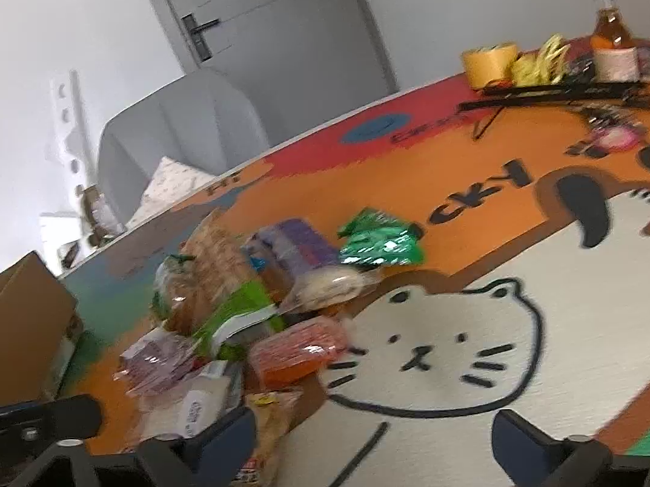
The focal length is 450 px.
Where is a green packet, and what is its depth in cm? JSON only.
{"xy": [392, 243], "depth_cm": 28.4}
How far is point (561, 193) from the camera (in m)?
0.301
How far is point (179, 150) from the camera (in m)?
1.109
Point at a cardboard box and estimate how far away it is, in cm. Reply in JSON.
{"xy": [5, 346], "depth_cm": 27.6}
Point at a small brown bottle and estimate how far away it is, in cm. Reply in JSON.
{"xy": [614, 49], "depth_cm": 39.3}
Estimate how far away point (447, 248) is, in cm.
29.8
